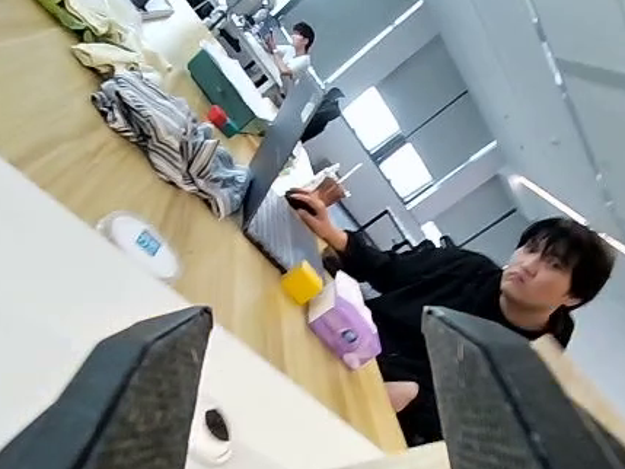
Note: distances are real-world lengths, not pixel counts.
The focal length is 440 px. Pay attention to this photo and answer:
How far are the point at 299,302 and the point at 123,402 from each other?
0.77 m

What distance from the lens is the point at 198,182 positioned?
26.84 inches

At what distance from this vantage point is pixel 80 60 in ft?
1.99

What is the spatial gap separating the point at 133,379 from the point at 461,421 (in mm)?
57

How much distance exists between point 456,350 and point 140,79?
692 millimetres

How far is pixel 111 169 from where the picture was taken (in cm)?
53.1

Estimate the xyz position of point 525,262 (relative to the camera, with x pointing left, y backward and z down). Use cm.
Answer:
(-48.3, -101.0, 6.7)

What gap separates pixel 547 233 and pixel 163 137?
84.5 cm

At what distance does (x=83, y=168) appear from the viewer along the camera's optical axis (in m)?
0.49

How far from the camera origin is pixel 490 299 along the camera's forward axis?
1059 mm

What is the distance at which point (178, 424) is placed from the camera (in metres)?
0.08

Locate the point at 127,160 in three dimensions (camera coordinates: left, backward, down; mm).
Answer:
(237, -574, -93)

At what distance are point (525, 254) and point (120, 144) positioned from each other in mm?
872

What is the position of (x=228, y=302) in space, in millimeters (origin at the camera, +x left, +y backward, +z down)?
(113, -580, 91)

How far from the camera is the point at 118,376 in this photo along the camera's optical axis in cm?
6.4

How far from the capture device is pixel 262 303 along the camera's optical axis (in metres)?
0.68

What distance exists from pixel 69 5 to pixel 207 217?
0.34 metres

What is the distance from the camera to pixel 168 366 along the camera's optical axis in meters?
0.08
